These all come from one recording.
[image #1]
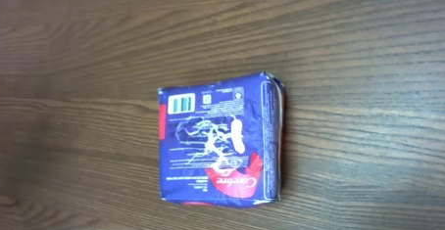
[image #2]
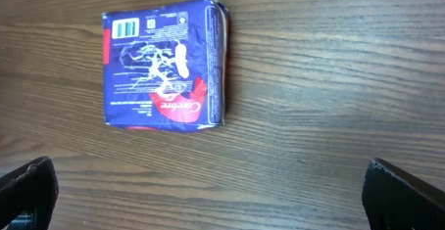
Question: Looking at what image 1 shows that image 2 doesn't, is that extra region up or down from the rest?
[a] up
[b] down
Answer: a

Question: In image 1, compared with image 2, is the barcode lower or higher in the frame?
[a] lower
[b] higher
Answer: a

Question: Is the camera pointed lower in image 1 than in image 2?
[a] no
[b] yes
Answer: a

